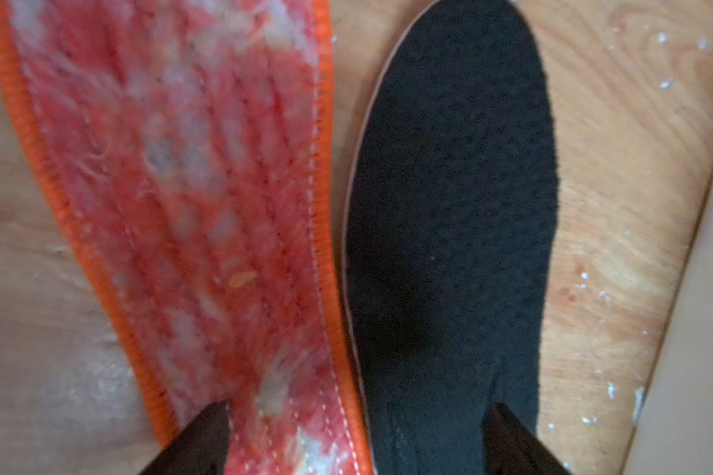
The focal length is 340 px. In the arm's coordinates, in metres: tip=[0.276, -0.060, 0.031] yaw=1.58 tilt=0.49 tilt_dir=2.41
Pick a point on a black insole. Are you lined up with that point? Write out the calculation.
Black insole: at (455, 186)
Going straight down, the gripper lands at: (340, 400)
Error right in the image ≈ 0.040 m
Error up in the image ≈ 0.060 m
Image right, in the arm's axes = (cos(yaw), sin(yaw)) = (cos(1.58), sin(1.58)) = (-0.009, 1.000)
Image up, in the arm's axes = (-sin(yaw), cos(yaw)) = (-1.000, -0.009)
Move = error right × image right + error up × image up = 0.040 × (-0.009, 1.000) + 0.060 × (-1.000, -0.009) = (-0.060, 0.039) m
Goal = tip + move = (0.276, -0.060) + (-0.060, 0.039) = (0.216, -0.021) m
Length of the move = √((-0.060)² + 0.039²) = 0.072 m
Lined up (within 0.02 m)? 0.072 ≥ 0.02, so no
